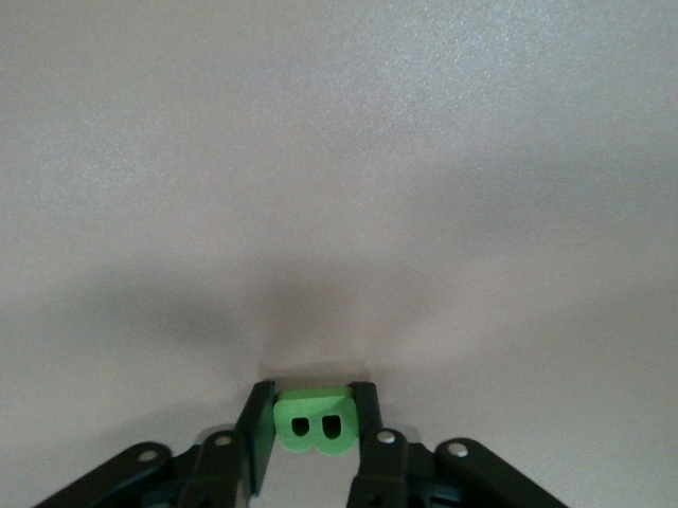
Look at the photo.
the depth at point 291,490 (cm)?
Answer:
Estimated at 16.6 centimeters.
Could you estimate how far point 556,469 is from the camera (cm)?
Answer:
I'd estimate 16.5 centimeters.
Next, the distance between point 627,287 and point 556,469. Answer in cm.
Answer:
I'd say 7.9 centimeters.
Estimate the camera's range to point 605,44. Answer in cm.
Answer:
Its depth is about 13.8 centimeters.
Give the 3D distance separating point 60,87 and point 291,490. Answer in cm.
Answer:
17.4 centimeters
